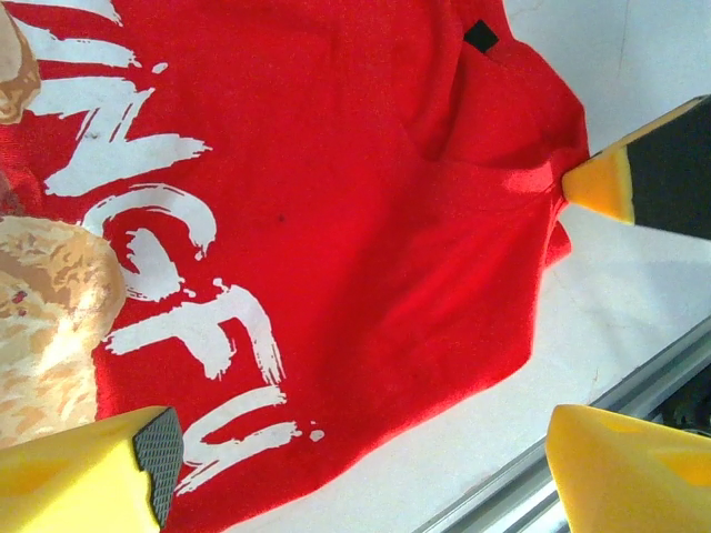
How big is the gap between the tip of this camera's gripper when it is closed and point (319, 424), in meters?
0.117

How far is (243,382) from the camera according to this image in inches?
7.43

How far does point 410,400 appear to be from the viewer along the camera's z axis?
214mm

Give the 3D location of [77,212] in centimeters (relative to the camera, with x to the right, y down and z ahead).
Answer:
(-10.2, -2.0, 15.9)

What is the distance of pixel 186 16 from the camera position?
17.6 centimetres

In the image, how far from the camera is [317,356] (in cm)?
20.3

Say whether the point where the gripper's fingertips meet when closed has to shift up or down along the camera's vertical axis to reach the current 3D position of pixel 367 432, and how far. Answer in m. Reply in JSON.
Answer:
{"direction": "down", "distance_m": 0.044}

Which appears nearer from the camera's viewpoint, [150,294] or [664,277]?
[150,294]

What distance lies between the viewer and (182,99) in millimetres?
176

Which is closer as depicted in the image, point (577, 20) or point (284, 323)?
point (284, 323)

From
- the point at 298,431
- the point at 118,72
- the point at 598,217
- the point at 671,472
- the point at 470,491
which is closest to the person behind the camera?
the point at 671,472

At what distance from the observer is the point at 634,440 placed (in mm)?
73

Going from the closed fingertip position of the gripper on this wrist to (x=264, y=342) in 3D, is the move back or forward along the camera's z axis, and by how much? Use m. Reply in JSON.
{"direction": "forward", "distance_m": 0.099}

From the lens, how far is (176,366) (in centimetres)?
17.7

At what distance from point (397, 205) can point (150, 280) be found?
0.116 metres

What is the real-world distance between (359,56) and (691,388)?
0.375 meters

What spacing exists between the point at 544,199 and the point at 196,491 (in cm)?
21.1

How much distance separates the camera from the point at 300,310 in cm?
20.0

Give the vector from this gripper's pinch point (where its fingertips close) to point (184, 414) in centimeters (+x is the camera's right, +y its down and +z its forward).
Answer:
(-7.1, 2.6, 8.3)

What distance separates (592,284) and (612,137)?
0.106 meters

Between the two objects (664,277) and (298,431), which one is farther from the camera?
(664,277)

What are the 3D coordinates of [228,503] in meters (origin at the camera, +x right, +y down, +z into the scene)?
(-0.055, 0.102, 0.186)

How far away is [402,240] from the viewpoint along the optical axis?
8.39 inches

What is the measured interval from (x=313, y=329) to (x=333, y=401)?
0.116ft

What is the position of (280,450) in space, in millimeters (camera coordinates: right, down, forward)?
(-34, 83, 196)

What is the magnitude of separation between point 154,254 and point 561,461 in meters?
0.153

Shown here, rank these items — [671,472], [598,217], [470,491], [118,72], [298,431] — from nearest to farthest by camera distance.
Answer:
[671,472], [118,72], [298,431], [470,491], [598,217]
